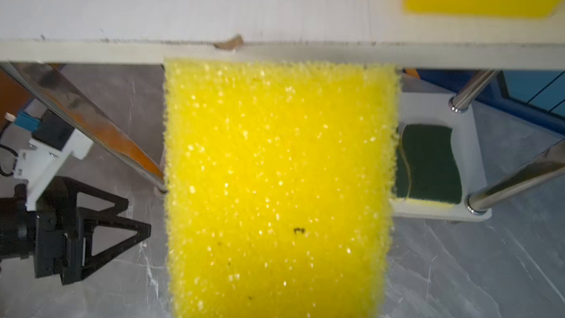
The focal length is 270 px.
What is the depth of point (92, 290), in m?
0.449
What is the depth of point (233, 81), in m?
0.083
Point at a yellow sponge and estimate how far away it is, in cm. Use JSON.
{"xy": [281, 191], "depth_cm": 8.4}
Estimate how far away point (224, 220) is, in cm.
8.6
